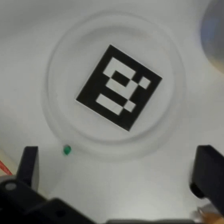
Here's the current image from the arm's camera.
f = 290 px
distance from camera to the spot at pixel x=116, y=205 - 28.0 centimetres
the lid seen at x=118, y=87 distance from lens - 26.4 centimetres
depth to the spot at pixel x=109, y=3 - 25.1 centimetres
